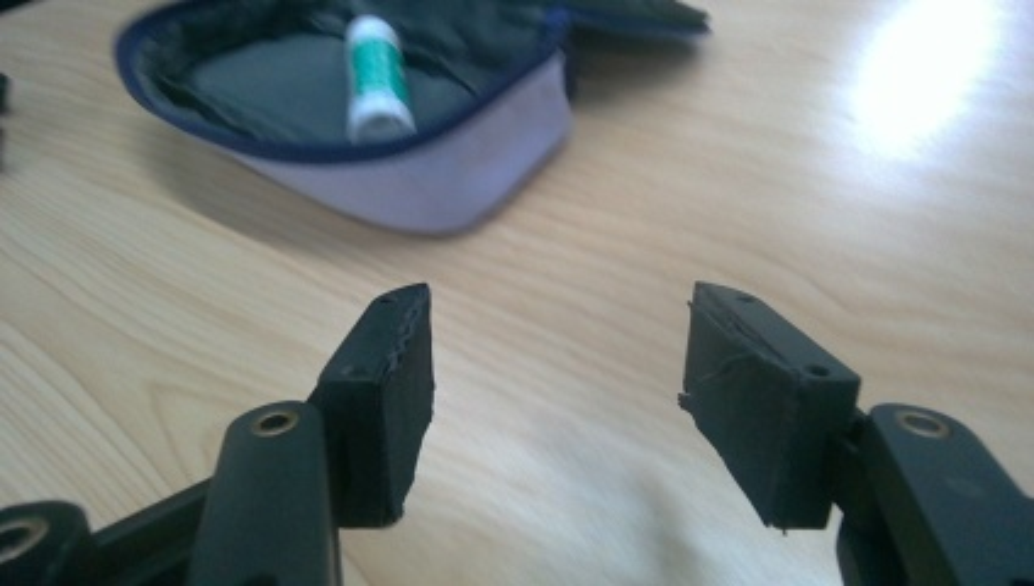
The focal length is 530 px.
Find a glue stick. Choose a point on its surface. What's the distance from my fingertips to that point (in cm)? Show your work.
Where the fingertips would meet: pixel (558, 323), depth ~ 11.2 cm
Glue stick: pixel (381, 123), depth ~ 20.5 cm
Forward = object depth - fingertip depth = 20.5 - 11.2 = 9.3 cm
Right of the fingertips ~ -6.1 cm
Down from the fingertips ~ -7.2 cm
Distance = sqrt(forward**2 + right**2 + down**2) = sqrt(9.3**2 + (-6.1)**2 + (-7.2)**2) = 13.2 cm
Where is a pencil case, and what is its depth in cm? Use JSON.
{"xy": [230, 64], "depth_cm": 28.7}
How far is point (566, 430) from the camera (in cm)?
14.2
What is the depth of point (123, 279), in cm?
19.7
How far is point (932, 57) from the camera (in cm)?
25.1
